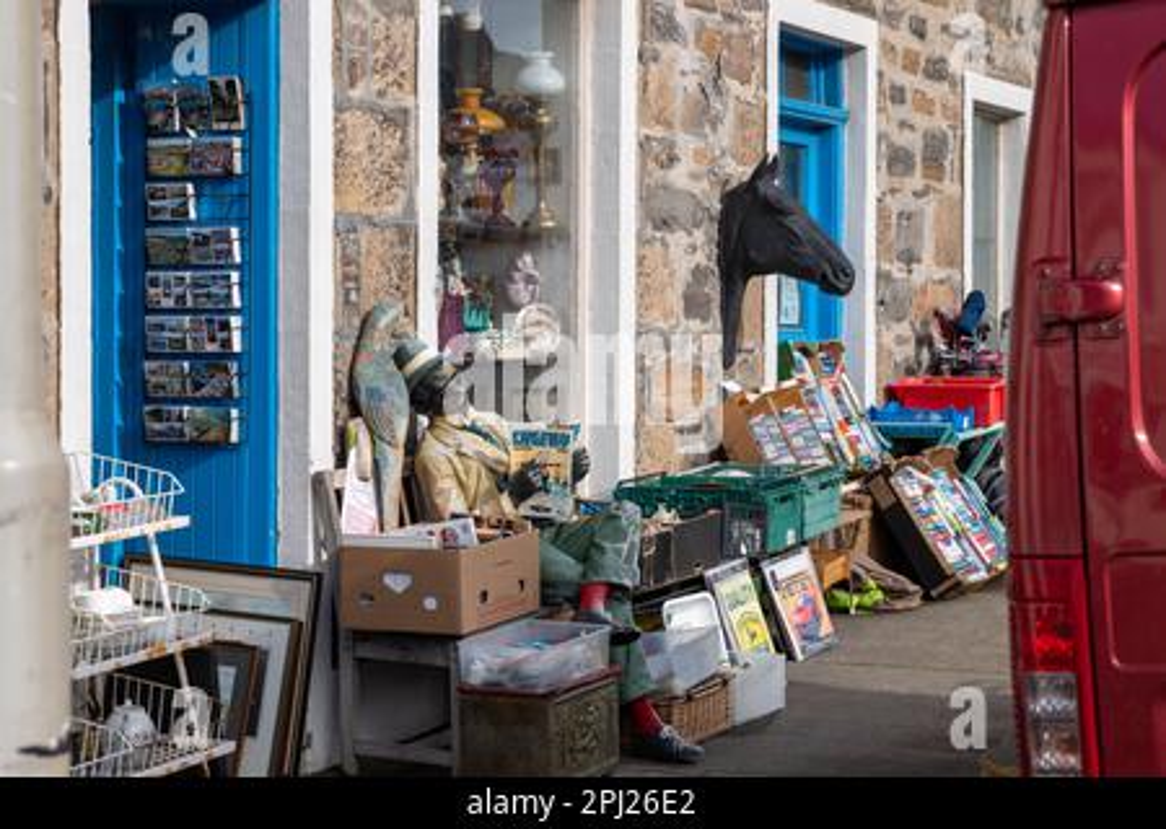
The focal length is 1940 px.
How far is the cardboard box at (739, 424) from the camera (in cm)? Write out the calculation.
Edge pixels: (737, 392), (743, 463)
Physical size ≈ 34.9 cm
Apparent size = sqrt((743 - 737)^2 + (463 - 392)^2) = 71 px
Depth = focal length * physical size / apparent size = 1940 * 34.9 / 71 = 953.6 cm
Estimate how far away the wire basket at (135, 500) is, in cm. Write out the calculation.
Edge pixels: (70, 519), (190, 519)
Physical size ≈ 33.0 cm
Apparent size = 190 - 70 = 120 px
Depth = focal length * physical size / apparent size = 1940 * 33.0 / 120 = 533.5 cm
